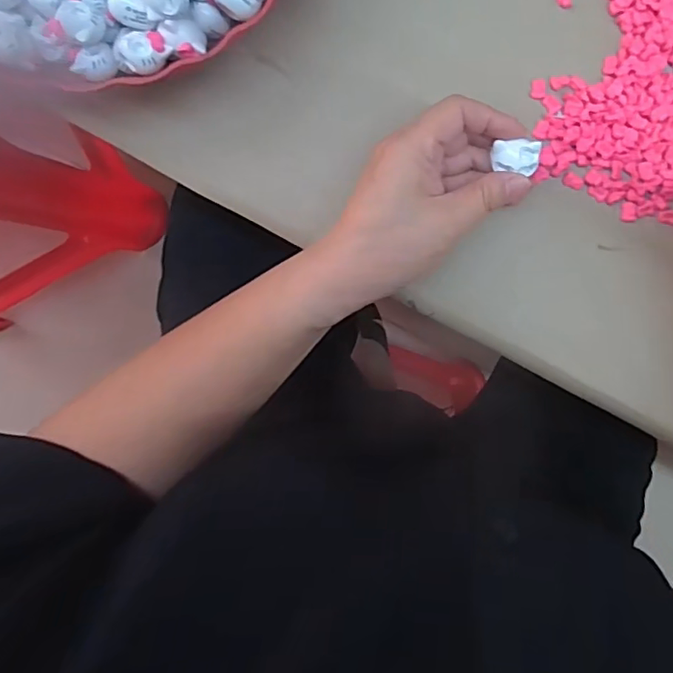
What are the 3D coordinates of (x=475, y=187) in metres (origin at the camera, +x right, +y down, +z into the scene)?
(0.073, -0.078, 0.274)

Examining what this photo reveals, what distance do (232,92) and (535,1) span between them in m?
0.194

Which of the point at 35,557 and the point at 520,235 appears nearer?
the point at 35,557

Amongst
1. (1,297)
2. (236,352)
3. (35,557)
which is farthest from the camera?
(1,297)

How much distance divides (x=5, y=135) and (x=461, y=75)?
0.588 meters

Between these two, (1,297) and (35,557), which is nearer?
(35,557)

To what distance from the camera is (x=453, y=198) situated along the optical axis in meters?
0.271

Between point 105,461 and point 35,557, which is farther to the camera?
point 105,461

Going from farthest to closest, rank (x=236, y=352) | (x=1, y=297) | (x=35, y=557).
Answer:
(x=1, y=297), (x=236, y=352), (x=35, y=557)

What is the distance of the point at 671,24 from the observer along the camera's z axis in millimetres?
291

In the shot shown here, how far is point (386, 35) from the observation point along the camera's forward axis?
0.311 metres

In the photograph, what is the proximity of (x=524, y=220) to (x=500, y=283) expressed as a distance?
0.040 m

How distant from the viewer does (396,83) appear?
12.23 inches

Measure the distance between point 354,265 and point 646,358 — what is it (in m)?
0.186

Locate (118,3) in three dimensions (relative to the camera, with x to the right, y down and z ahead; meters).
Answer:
(-0.112, -0.175, 0.283)

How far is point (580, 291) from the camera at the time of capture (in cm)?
32.3

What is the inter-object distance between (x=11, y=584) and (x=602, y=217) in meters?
0.319

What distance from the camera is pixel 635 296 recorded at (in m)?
0.317

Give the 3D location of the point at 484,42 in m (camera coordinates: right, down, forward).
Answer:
(0.091, -0.182, 0.311)

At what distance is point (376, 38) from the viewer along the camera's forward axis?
1.024 ft

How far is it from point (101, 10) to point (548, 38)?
255mm

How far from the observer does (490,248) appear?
32.2cm

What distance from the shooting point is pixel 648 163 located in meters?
0.303
